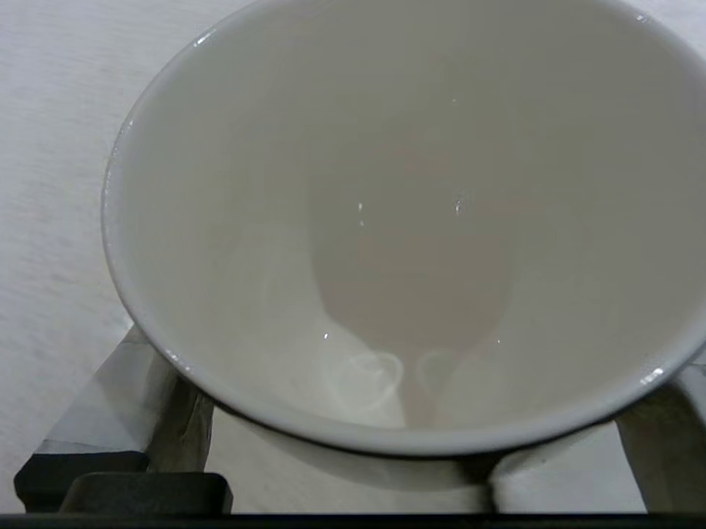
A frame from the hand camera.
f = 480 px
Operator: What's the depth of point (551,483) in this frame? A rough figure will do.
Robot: 17 cm.
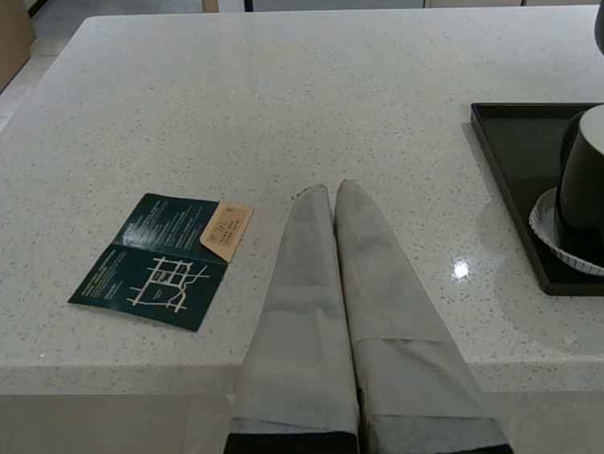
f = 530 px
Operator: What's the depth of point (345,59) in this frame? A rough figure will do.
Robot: 64 cm.
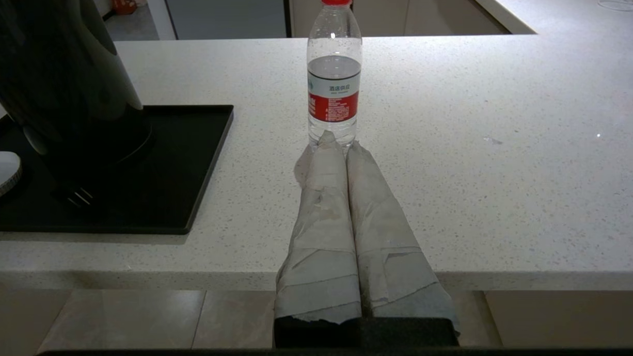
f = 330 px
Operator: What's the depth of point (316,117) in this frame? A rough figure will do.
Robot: 40 cm.
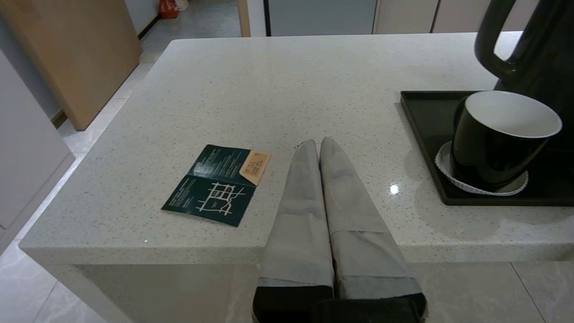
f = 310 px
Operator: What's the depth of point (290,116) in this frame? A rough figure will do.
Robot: 50 cm.
